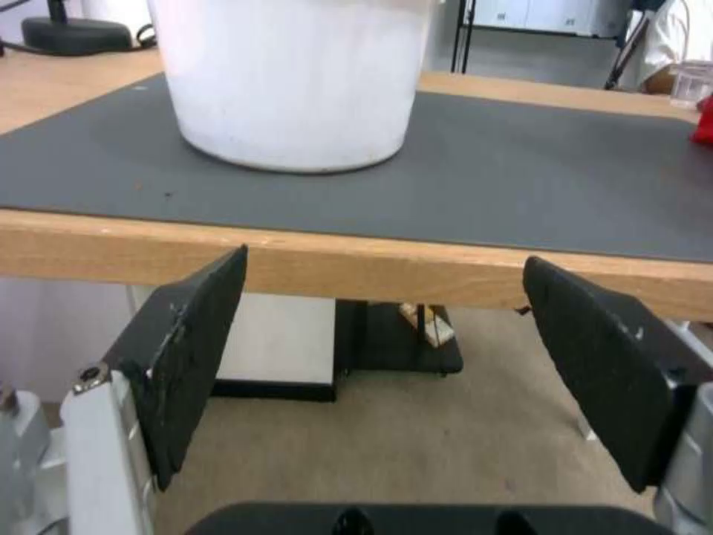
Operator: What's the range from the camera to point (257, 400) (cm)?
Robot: 111.4
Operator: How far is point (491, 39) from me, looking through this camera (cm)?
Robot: 277.5
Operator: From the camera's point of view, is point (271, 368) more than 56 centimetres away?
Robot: Yes
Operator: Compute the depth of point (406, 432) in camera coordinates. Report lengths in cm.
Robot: 106.7
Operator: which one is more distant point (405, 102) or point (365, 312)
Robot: point (365, 312)
